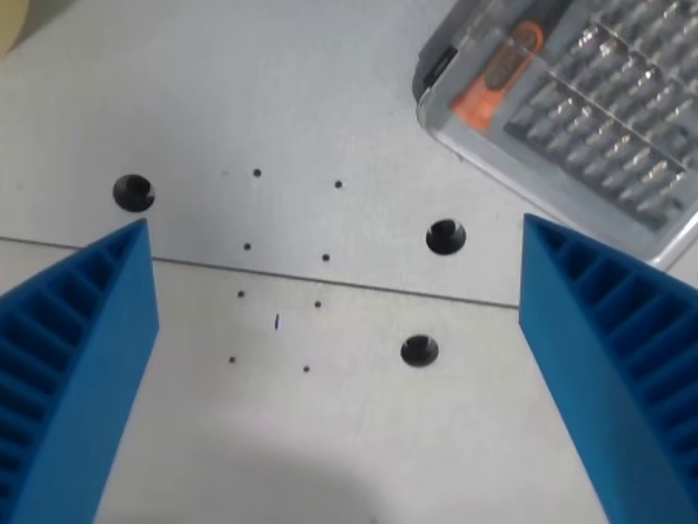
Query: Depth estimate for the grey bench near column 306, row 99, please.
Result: 39.0 centimetres.
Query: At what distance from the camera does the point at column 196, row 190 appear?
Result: 40.7 centimetres.
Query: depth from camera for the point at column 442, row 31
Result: 38.0 centimetres.
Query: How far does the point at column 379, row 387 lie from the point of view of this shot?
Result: 45.4 centimetres.
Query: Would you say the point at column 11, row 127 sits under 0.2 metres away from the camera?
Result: No.
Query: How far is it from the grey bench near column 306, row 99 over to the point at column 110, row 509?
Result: 23.8 centimetres.
